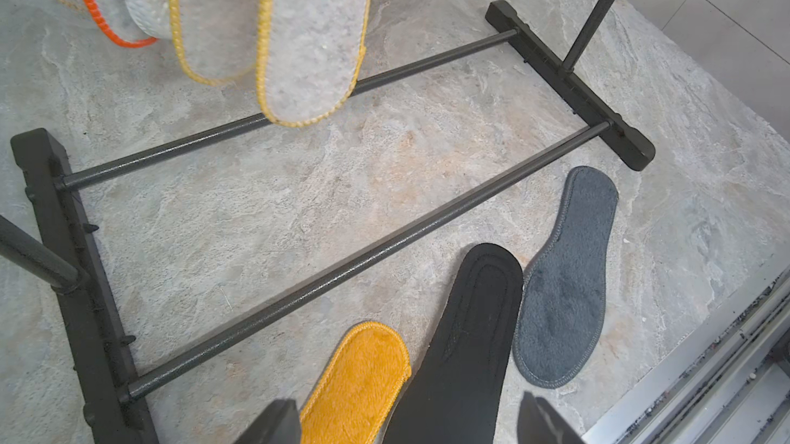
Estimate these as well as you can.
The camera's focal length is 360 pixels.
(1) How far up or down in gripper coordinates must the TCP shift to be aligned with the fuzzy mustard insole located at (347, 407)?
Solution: down: 166 mm
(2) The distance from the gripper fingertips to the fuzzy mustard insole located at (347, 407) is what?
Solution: 209 mm
